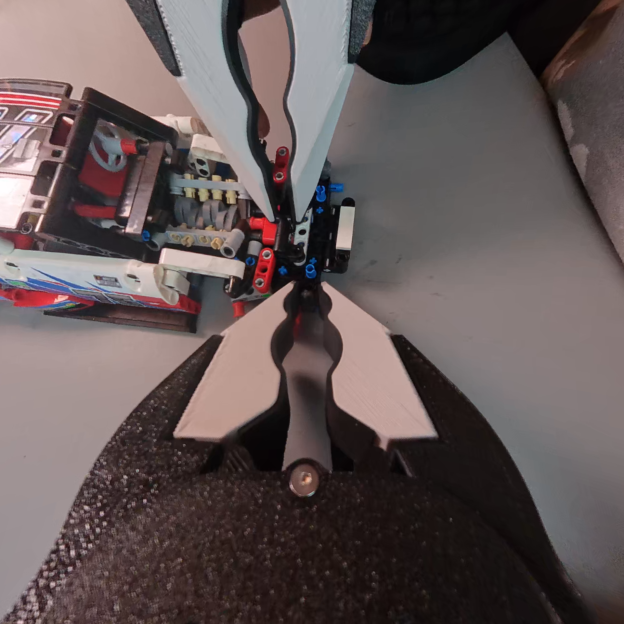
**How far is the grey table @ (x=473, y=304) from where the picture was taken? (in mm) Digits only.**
153

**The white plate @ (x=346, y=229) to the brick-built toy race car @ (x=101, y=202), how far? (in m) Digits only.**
0.123

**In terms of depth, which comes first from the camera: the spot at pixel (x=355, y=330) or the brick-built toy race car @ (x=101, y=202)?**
spot at pixel (x=355, y=330)

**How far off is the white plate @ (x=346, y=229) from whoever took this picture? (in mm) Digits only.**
143

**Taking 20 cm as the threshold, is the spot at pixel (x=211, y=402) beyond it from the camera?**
no

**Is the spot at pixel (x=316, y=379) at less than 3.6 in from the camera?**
no

